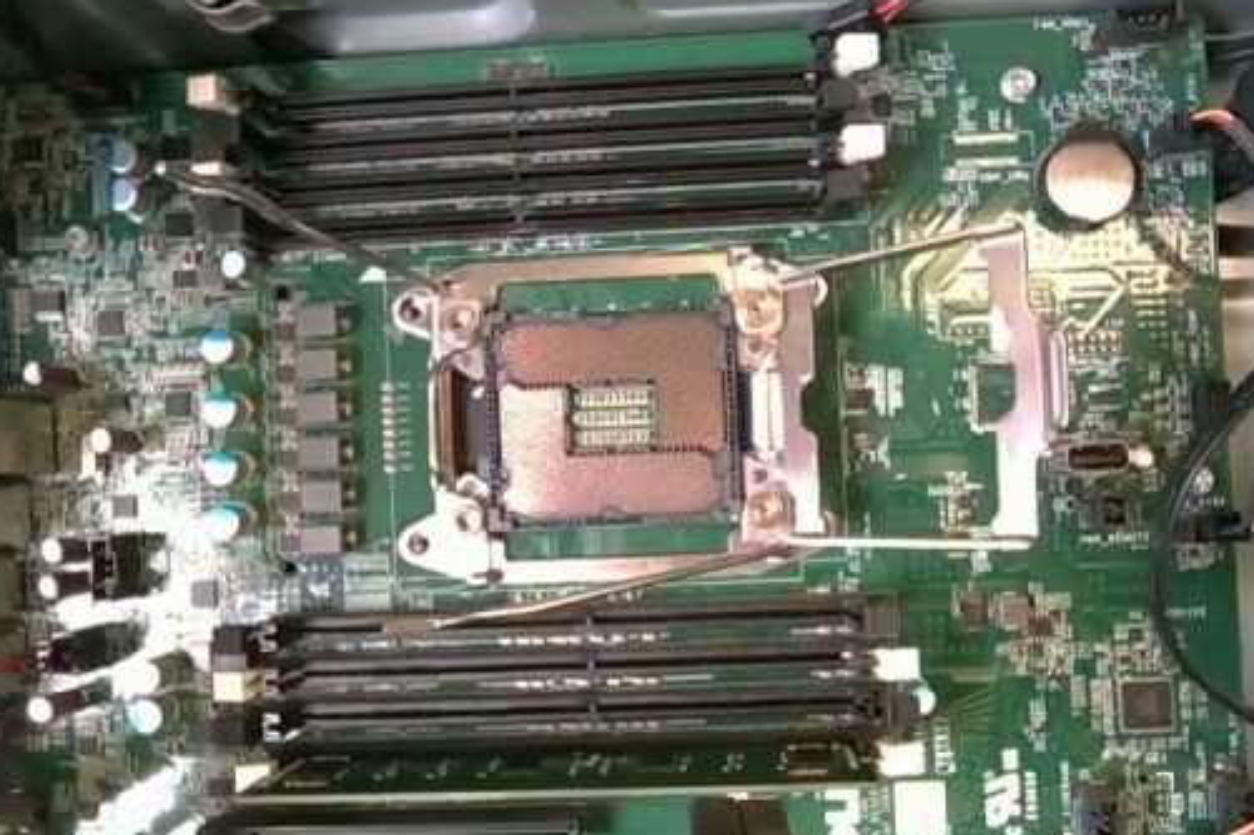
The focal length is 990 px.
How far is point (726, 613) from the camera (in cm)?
22.9
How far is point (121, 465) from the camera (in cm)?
24.1
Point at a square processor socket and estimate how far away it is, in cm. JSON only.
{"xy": [613, 425], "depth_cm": 23.3}
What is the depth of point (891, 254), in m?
0.232
